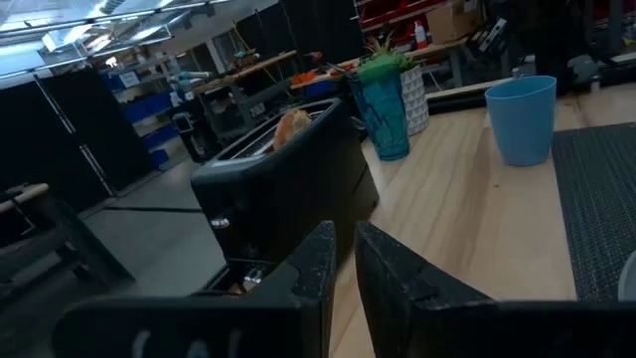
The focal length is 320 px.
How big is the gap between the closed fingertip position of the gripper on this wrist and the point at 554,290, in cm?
24.3

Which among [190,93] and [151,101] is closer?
[190,93]

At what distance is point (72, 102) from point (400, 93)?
15.294 feet

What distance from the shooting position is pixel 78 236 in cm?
210.9

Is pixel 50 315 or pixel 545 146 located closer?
pixel 545 146

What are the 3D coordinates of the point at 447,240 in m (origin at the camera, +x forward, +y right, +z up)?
(0.351, 0.140, -0.064)

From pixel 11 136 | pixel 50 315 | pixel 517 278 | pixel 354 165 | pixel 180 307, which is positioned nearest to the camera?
pixel 180 307

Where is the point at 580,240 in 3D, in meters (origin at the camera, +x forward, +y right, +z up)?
(0.292, 0.239, -0.053)

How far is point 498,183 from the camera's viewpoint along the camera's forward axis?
41.2 centimetres

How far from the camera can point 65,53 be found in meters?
4.369

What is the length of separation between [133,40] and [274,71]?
101.23 inches

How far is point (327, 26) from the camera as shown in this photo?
4.007 meters

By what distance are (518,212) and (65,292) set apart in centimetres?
313.3

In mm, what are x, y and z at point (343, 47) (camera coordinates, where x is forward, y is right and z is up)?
(4001, 288, 1679)

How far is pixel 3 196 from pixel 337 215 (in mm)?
2454

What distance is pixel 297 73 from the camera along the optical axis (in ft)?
13.447

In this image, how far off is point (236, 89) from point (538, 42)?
10.263 ft

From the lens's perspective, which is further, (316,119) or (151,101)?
(151,101)

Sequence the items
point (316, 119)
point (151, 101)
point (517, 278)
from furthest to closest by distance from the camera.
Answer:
point (151, 101), point (316, 119), point (517, 278)

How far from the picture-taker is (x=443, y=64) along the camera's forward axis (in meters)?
3.209

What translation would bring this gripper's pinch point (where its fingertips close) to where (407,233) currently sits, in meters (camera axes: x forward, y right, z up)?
(0.275, 0.095, -0.042)

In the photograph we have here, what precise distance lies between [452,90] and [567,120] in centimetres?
34.5

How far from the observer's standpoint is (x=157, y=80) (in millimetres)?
5022

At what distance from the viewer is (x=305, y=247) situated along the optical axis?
84 mm

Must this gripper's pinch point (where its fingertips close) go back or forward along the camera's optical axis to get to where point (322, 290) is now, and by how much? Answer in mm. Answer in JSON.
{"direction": "back", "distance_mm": 47}

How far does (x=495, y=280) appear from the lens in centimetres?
28.5

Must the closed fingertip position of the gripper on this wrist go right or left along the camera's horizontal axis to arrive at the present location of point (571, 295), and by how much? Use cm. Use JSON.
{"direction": "right", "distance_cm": 18.8}
